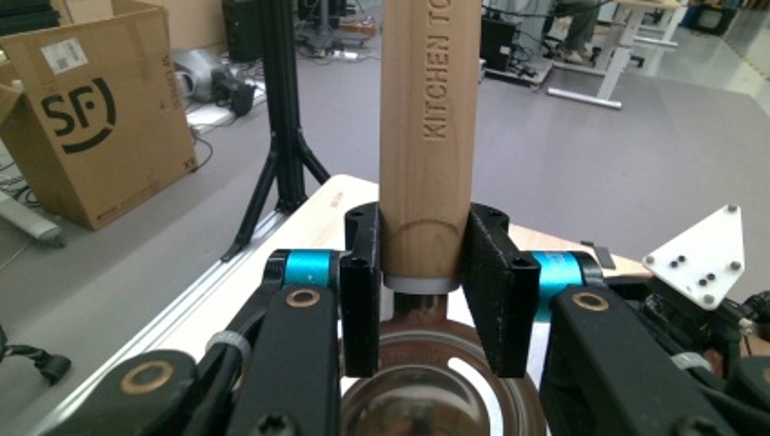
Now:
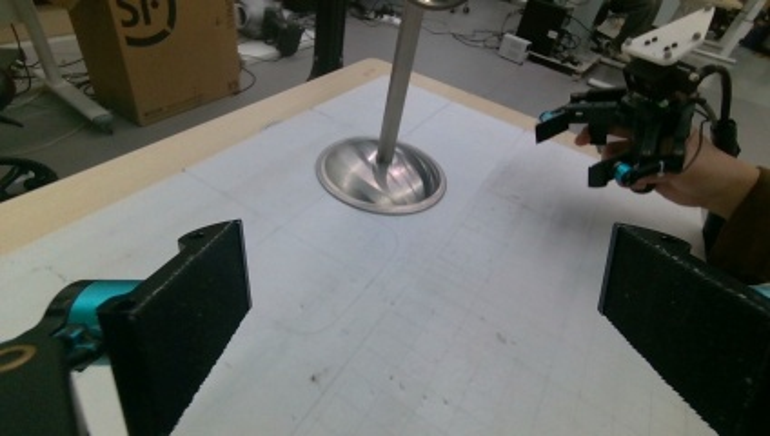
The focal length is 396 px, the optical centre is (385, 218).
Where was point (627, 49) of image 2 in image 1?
[650, 265]
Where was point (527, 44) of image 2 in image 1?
[482, 62]
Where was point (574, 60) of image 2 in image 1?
[530, 71]
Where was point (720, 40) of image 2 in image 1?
[659, 25]
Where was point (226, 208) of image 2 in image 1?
out of view
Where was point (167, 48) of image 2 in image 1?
[112, 145]
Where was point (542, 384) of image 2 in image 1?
out of view
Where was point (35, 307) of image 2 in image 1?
out of view
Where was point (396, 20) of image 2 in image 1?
[349, 56]
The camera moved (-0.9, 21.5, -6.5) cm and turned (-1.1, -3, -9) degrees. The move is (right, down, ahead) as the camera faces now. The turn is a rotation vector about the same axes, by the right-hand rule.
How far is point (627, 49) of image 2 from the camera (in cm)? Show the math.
Same point in image 1: (650, 265)
Lens distortion: small
Without the rotation = (650, 265) rotated by (1.1, 3, 9) degrees = (670, 303)
Shift in y = 303 − 49 = 254 px
Pixels from centre = 303 − 218 = 85 px
Depth = (focal length × move down − pixels from centre × move ahead) / shift = (396 × 21.5 − 85 × (-6.5)) / 254 = (8514 − (-552.5)) / 254 = 9066.5 / 254 = 35.7 cm
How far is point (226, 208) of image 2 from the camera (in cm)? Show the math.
Same point in image 1: out of view, so can't triangulate
Depth ≈ 36.5 cm
